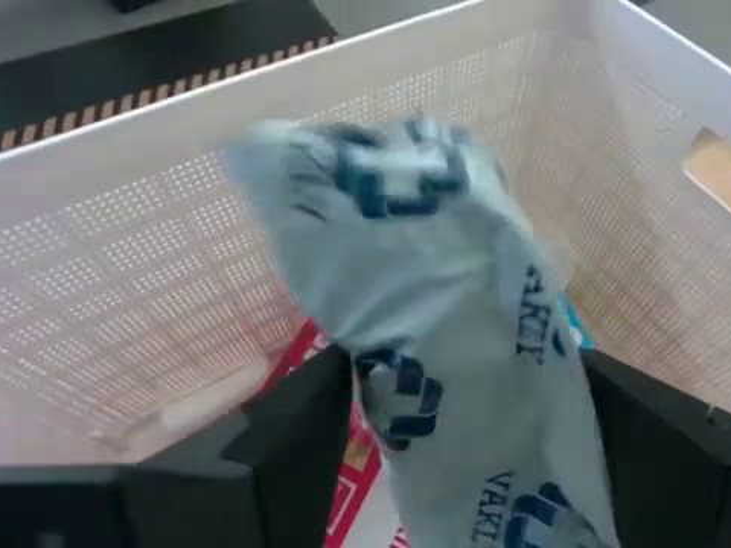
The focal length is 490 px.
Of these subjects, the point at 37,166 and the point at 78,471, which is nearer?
the point at 78,471

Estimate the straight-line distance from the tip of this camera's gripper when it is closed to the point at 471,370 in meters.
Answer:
0.017

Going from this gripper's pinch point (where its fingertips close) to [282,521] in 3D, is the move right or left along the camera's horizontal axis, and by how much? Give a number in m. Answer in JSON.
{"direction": "left", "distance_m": 0.032}

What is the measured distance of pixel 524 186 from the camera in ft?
1.082

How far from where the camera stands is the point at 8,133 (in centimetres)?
166.3

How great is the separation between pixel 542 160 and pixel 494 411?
9.98 inches

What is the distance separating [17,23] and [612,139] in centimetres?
239.7

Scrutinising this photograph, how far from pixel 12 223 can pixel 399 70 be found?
0.557 feet

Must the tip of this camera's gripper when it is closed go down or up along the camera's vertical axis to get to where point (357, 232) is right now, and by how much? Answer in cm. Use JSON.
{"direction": "up", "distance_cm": 2.8}

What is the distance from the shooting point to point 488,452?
9.5cm

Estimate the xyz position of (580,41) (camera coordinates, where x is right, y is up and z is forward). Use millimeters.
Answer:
(111, 120, 244)

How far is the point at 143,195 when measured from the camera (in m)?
0.213

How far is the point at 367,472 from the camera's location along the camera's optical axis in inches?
9.88

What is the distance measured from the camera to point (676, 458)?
63mm

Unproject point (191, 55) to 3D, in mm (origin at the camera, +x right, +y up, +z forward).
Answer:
(-675, 855, 2004)

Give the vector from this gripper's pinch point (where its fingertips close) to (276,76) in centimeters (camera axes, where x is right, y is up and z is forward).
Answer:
(-5.6, 9.8, 9.2)

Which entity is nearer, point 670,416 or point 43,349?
point 670,416

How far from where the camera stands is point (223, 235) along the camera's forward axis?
0.242 m

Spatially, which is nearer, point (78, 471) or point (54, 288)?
point (78, 471)

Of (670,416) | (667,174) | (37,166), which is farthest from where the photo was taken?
(667,174)

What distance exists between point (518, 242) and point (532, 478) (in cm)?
4.8

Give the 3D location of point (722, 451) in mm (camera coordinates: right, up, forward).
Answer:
(45, -22, 57)

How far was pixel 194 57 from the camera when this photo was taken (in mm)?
1997

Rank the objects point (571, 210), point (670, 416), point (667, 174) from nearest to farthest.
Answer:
point (670, 416) < point (667, 174) < point (571, 210)

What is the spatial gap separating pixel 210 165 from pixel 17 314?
0.108 metres

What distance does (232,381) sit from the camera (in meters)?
0.321
